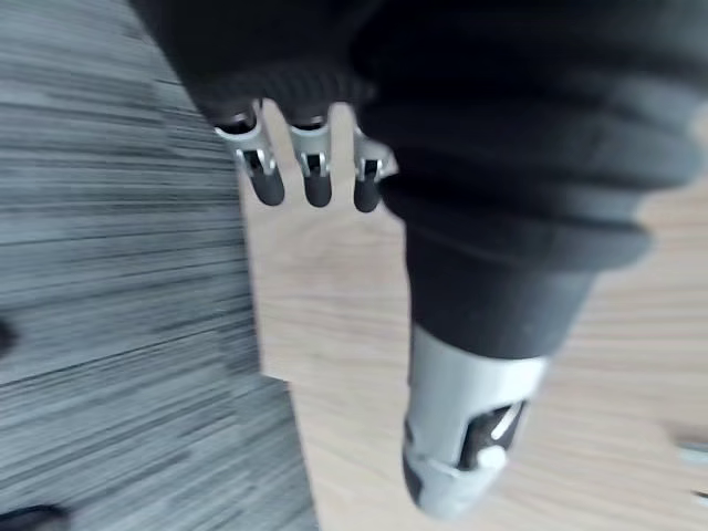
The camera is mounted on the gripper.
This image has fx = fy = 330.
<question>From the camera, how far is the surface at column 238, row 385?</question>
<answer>0.633 m</answer>
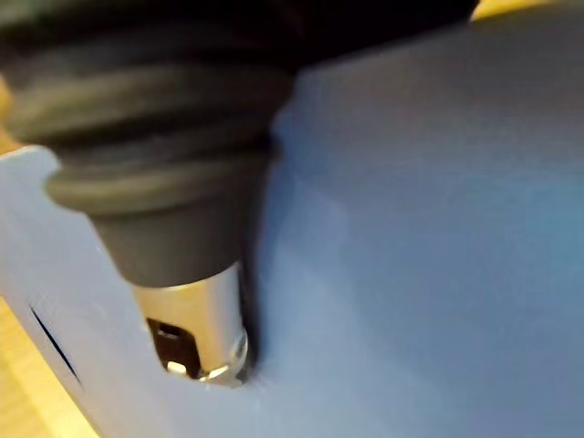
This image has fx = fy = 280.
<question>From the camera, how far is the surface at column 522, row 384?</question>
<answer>0.082 m</answer>
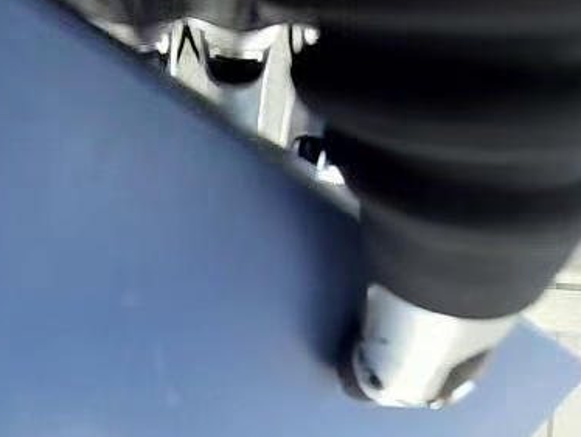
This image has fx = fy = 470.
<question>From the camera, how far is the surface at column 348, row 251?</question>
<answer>0.086 m</answer>
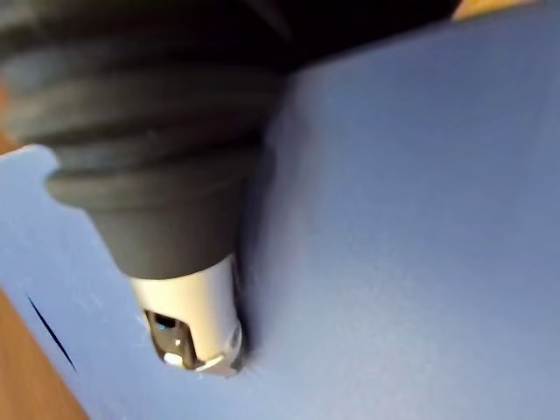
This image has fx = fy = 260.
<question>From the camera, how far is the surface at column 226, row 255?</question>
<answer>0.084 m</answer>
